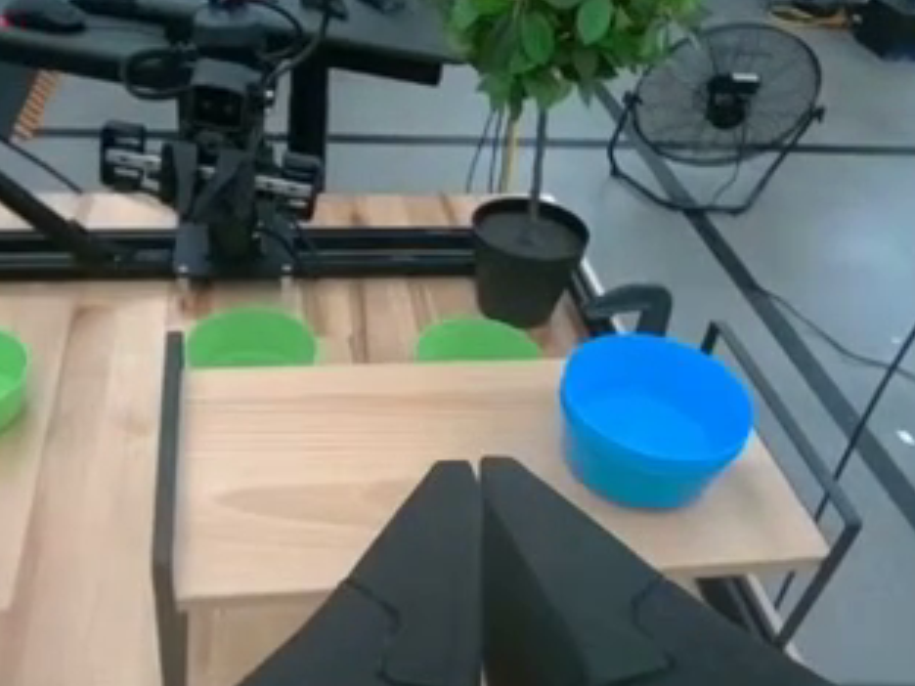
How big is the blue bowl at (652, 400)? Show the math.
Physical size ≈ 11.6 cm
Edge pixels: (567, 422), (752, 422)
Apparent size = 752 − 567 = 185 px
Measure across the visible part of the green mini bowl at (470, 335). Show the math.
Physical size ≈ 10.7 cm
Edge pixels: (420, 341), (531, 337)
Apparent size = √((531 − 420)² + (341 − 337)²) = 111 px
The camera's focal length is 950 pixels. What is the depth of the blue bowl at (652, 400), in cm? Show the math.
Depth = focal length × physical size ÷ apparent size = 950 × 11.6 ÷ 185 = 59.6 cm
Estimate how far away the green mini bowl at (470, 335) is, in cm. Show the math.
Depth = focal length × physical size ÷ apparent size = 950 × 10.7 ÷ 111 = 91.6 cm
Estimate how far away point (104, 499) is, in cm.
75.5
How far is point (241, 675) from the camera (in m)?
0.647
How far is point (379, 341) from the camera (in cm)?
94.5
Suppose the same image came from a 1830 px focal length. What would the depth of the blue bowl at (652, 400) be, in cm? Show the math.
Depth = focal length × physical size ÷ apparent size = 1830 × 11.6 ÷ 185 = 114.7 cm
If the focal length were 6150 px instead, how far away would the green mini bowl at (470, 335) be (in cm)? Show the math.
Depth = focal length × physical size ÷ apparent size = 6150 × 10.7 ÷ 111 = 592.8 cm
